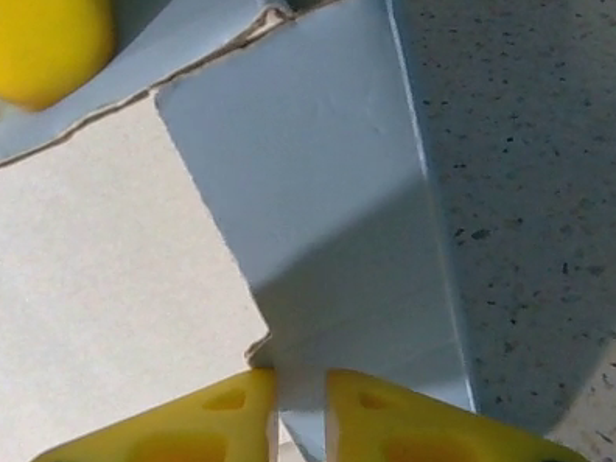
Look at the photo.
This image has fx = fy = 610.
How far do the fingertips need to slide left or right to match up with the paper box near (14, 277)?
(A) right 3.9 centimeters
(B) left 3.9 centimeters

B

